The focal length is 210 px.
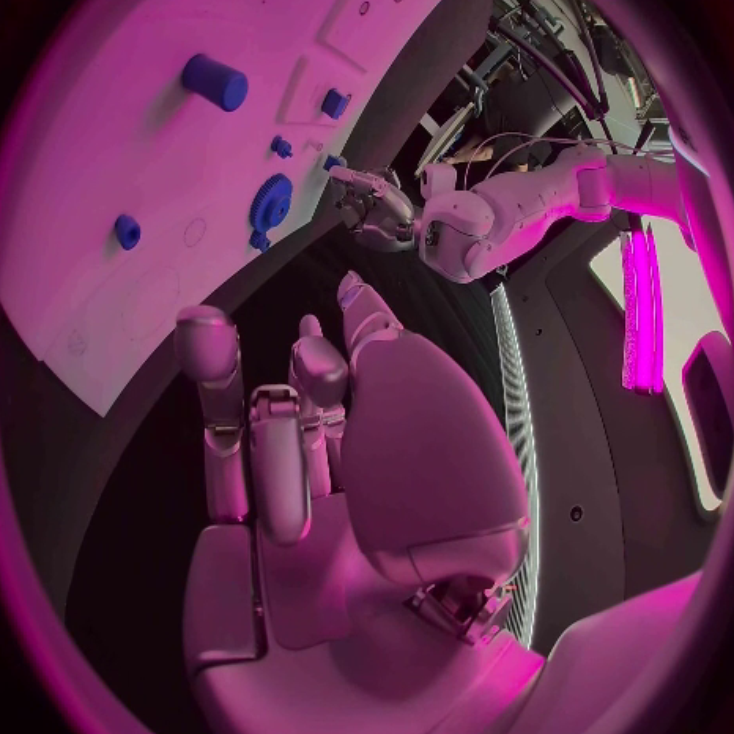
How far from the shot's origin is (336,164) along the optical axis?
0.251 meters

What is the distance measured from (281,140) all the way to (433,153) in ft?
4.998

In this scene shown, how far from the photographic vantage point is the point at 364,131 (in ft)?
0.894

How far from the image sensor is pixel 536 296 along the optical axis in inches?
67.71

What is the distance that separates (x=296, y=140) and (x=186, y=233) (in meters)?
0.135

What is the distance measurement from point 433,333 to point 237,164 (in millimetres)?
1109

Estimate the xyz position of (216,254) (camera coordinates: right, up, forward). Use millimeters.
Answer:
(-156, 94, 176)

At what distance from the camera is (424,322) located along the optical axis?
3.618 feet

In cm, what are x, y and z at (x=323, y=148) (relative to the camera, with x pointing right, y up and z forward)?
(-5.7, 23.2, 22.1)

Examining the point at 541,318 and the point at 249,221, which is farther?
the point at 541,318

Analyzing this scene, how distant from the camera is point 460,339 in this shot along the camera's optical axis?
1.336 m

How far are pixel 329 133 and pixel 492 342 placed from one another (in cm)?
199.9

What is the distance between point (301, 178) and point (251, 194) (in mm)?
93

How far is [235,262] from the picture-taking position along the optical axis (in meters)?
0.220

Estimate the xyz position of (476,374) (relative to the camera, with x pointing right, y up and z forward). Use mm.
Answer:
(729, -38, 1306)

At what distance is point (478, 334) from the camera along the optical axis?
62.70 inches

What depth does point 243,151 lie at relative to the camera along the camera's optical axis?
12.2 cm

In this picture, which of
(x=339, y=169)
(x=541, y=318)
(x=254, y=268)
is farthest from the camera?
(x=541, y=318)

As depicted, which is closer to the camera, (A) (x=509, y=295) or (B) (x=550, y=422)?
(B) (x=550, y=422)

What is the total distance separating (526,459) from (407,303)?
1.072 metres

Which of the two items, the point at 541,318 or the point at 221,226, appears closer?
the point at 221,226

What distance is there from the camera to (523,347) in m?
1.569

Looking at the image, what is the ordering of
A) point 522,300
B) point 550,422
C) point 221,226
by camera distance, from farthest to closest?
point 522,300
point 550,422
point 221,226
